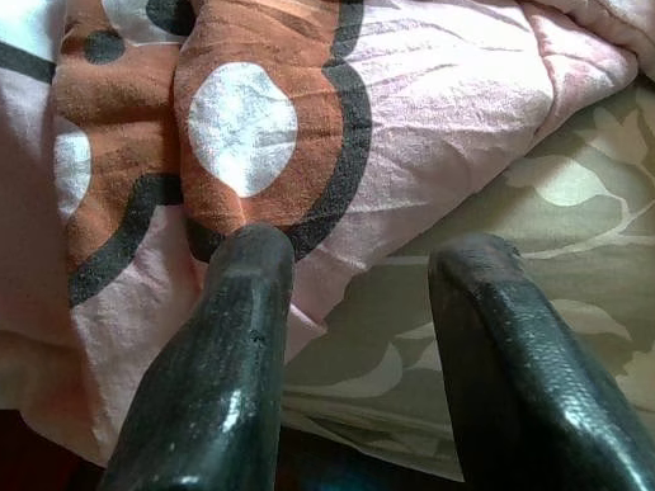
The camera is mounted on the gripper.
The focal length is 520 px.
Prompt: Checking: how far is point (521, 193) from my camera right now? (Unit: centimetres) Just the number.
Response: 20.3

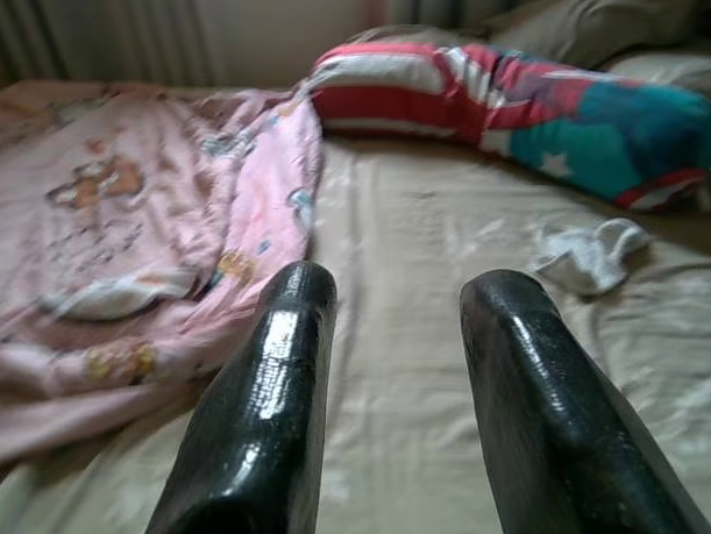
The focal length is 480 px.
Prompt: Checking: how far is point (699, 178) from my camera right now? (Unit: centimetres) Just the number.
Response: 76.3

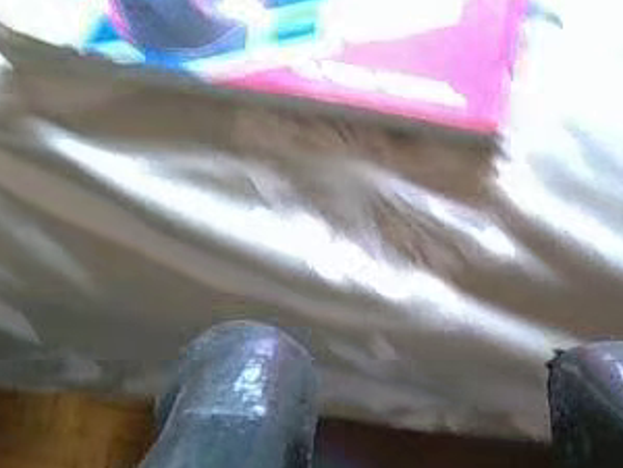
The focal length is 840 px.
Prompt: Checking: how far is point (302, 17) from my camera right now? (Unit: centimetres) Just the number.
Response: 25.3

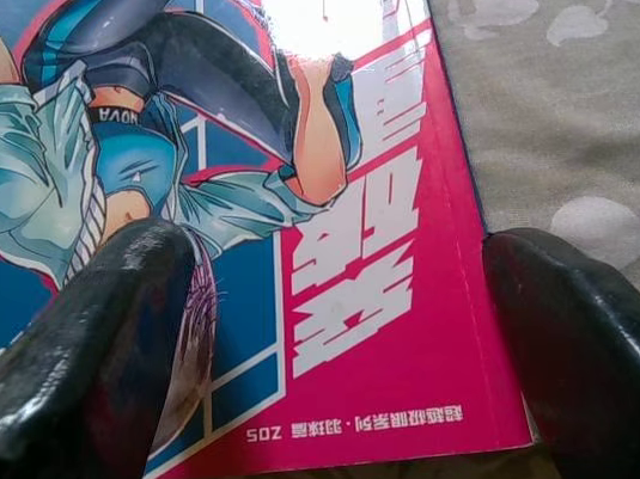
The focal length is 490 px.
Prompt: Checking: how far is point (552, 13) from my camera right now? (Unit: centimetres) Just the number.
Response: 12.3

